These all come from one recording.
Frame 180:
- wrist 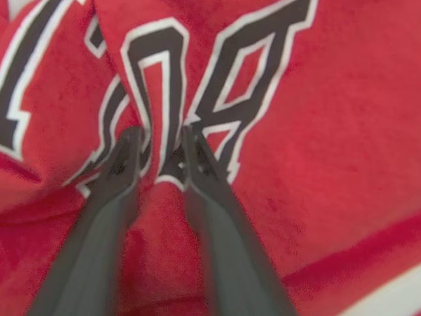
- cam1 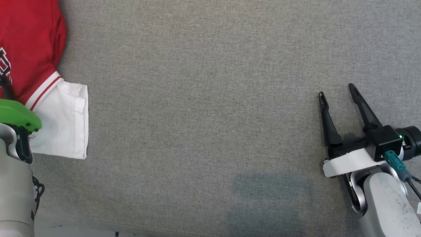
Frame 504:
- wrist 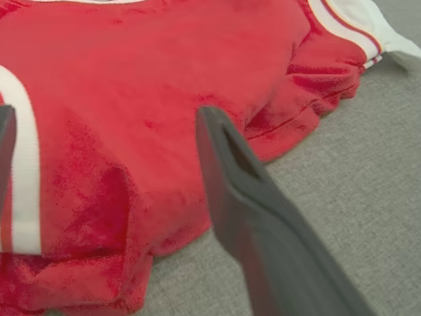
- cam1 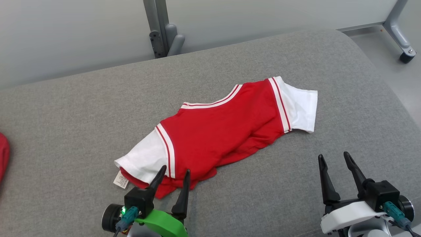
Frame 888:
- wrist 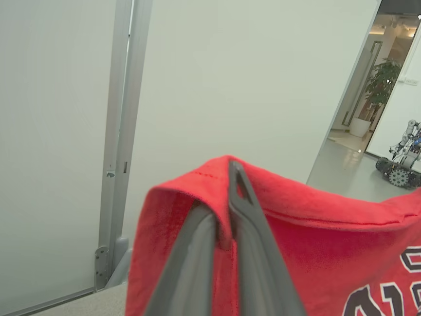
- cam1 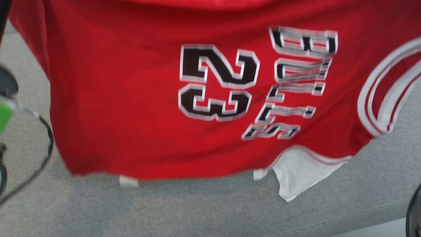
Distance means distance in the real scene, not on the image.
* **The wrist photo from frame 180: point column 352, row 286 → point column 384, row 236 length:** 1.9 cm
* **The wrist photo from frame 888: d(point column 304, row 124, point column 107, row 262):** 93.6 cm
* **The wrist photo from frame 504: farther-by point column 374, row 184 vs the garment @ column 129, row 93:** 9.1 cm
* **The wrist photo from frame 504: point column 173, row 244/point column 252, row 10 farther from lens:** point column 252, row 10
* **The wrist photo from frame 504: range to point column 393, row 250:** 24.6 cm
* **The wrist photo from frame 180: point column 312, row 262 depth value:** 10.2 cm
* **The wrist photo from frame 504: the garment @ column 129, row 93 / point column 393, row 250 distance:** 15.0 cm
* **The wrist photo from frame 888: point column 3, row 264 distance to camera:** 56.2 cm
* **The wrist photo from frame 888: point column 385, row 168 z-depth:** 310.0 cm
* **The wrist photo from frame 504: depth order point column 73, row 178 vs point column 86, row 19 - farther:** point column 86, row 19
